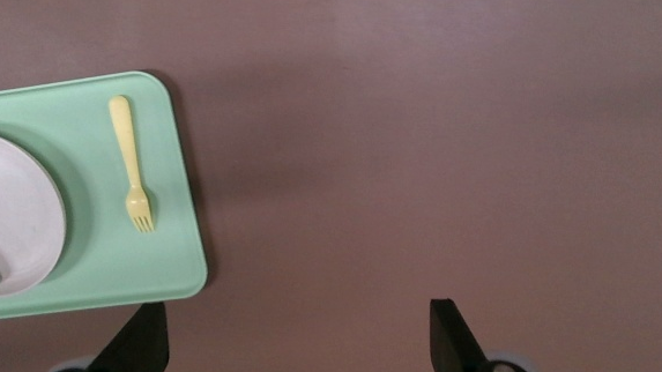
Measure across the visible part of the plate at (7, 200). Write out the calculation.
True span ≈ 18.0 cm
Edge pixels: (10, 142), (10, 294)
Apparent span = 294 − 142 = 152 px
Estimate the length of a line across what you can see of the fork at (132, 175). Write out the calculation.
True span ≈ 15.5 cm
Edge pixels: (117, 96), (143, 231)
Apparent span = √((143 − 117)² + (231 − 96)²) = 137 px
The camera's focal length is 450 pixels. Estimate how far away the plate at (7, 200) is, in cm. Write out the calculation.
Distance from the camera = focal length × true span / apparent span = 450 × 18.0 / 152 = 53.3 cm
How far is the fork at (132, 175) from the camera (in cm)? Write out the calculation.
Distance from the camera = focal length × true span / apparent span = 450 × 15.5 / 137 = 50.9 cm
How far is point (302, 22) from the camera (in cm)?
45.9
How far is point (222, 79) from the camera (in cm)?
47.5
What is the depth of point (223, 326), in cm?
53.9
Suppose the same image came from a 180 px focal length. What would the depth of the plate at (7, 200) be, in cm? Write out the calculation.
Distance from the camera = focal length × true span / apparent span = 180 × 18.0 / 152 = 21.3 cm
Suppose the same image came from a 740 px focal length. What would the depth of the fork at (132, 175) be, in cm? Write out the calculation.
Distance from the camera = focal length × true span / apparent span = 740 × 15.5 / 137 = 83.7 cm
